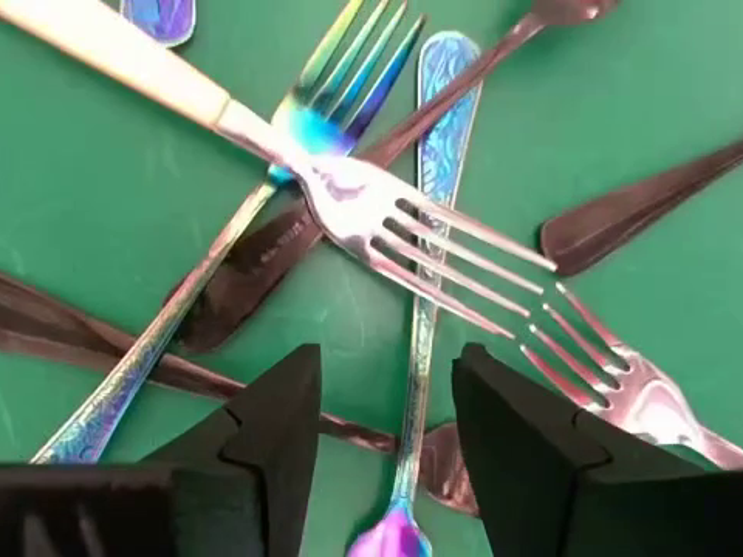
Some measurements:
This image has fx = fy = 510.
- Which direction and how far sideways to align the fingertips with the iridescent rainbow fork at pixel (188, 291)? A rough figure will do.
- Left by 5 cm
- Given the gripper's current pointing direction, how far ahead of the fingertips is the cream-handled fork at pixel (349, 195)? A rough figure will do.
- Around 5 cm
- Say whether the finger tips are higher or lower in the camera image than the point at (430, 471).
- Higher
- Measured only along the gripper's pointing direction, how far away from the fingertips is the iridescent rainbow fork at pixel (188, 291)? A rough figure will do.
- Around 3 cm
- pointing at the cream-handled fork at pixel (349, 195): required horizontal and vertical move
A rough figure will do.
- Left by 1 cm / up by 3 cm
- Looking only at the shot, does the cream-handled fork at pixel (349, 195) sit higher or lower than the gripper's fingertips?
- Higher
